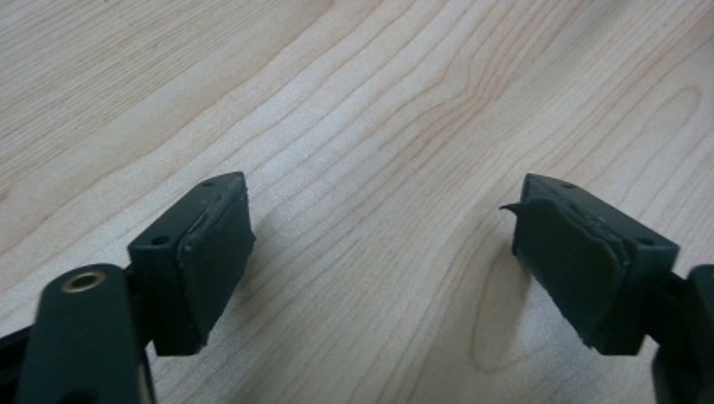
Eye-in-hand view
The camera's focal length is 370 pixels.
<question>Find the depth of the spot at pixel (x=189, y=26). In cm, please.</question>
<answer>13.6</answer>
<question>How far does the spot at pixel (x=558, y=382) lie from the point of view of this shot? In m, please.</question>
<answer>0.090</answer>
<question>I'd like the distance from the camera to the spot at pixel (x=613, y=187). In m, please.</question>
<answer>0.111</answer>
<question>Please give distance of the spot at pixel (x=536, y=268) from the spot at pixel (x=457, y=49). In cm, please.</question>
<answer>8.5</answer>
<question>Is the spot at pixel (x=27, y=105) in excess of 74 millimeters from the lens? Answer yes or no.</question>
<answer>Yes</answer>
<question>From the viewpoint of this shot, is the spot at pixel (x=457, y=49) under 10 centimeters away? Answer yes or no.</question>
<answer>No</answer>
